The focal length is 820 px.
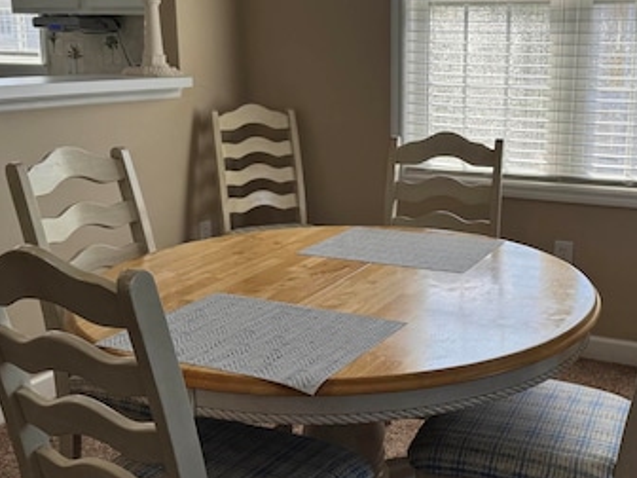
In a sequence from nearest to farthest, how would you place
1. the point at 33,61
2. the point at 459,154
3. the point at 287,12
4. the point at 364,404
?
the point at 364,404, the point at 459,154, the point at 287,12, the point at 33,61

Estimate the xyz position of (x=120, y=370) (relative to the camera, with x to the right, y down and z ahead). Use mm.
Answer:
(-265, 178, 1168)

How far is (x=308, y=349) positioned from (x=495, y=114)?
2.18 metres

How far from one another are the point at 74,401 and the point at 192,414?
198mm

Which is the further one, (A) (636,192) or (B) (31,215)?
(A) (636,192)

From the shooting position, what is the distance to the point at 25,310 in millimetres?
3041

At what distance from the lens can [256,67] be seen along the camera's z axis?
3.90m

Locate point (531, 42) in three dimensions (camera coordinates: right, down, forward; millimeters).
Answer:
(863, -796, 3244)

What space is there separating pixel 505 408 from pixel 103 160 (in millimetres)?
1305

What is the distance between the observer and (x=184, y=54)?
3608mm

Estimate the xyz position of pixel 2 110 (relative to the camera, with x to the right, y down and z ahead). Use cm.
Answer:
(-100, -41, 278)

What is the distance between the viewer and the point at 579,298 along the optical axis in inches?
67.5

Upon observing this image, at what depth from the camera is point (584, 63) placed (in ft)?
10.3

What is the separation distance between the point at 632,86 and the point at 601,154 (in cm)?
29

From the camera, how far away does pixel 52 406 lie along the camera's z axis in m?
1.32

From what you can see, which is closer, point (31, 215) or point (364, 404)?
point (364, 404)

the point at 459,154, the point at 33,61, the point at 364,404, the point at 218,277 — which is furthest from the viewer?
the point at 33,61

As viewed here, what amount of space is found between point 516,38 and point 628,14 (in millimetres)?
458

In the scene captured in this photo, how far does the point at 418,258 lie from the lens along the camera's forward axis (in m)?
2.06

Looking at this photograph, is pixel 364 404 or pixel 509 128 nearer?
pixel 364 404

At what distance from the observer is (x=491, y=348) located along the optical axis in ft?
4.75

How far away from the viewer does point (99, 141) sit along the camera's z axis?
3161 mm

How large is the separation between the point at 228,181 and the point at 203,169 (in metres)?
0.22
